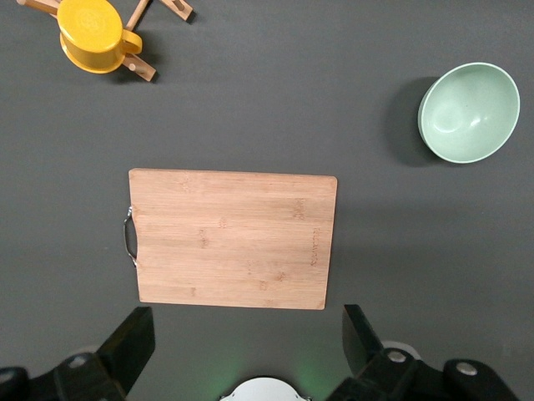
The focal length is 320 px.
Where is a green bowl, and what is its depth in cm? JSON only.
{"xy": [470, 108], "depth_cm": 48.1}
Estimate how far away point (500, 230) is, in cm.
54.5
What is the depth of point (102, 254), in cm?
56.2
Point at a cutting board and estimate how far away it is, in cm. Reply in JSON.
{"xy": [227, 238], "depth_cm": 53.8}
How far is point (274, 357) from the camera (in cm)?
61.5
